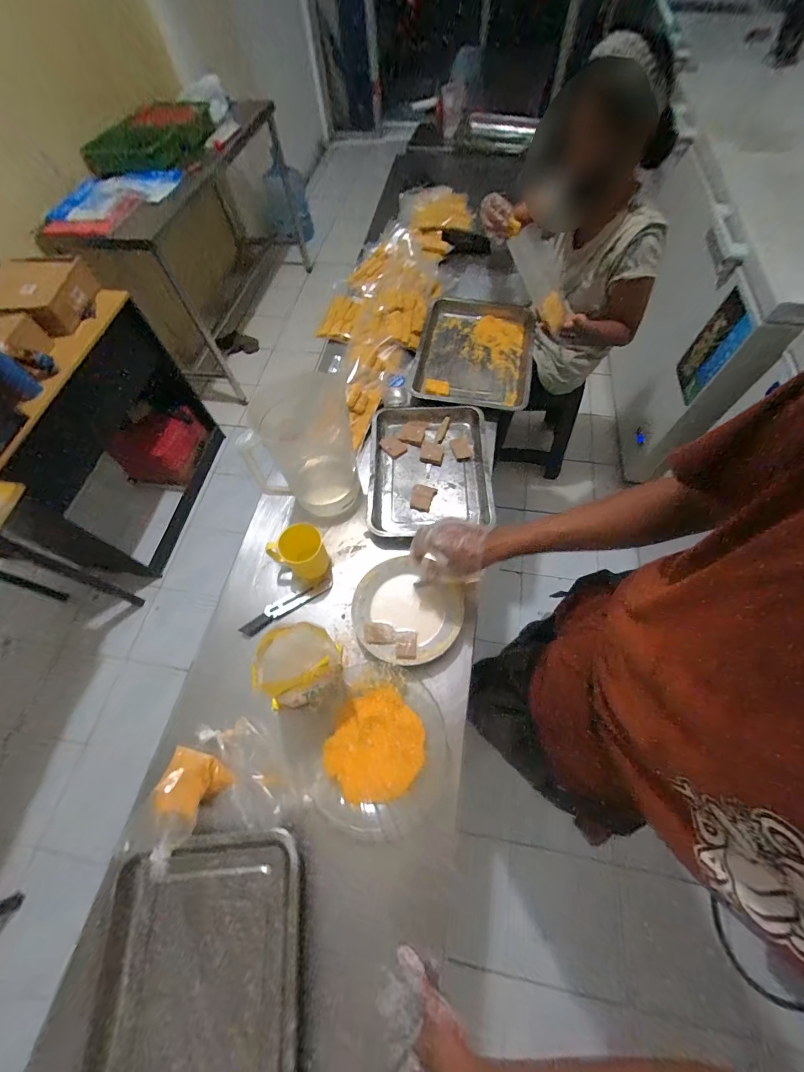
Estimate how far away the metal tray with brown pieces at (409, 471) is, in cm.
84.5
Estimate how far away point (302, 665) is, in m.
0.55
